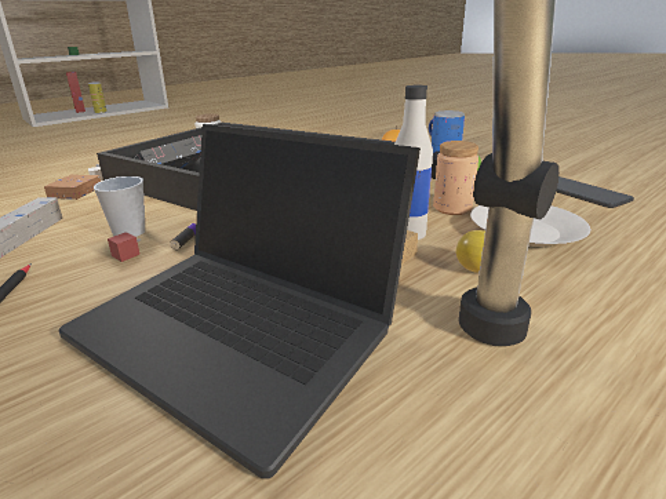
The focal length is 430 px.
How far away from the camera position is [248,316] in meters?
0.49

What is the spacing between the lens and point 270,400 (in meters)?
0.38

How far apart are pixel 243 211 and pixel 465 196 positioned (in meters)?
0.40

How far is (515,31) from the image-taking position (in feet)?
1.02

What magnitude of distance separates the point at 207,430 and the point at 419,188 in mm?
446

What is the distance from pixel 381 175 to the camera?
0.45 metres

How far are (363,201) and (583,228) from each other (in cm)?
40.1

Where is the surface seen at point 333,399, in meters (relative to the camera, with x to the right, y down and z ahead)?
(-0.001, 0.134, 0.394)

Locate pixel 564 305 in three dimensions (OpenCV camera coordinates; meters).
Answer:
(0.271, 0.064, 0.533)

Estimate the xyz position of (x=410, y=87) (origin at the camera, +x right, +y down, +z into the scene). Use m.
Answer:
(0.108, -0.228, 0.596)

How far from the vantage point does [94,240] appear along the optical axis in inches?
27.44

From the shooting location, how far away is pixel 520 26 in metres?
0.31

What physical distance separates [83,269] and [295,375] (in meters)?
0.40

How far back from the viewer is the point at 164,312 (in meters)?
0.50

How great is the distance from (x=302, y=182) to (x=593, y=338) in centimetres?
35.5

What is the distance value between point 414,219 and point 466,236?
0.346ft

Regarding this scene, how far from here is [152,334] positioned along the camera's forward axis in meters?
0.46

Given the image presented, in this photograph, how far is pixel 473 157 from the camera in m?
0.73
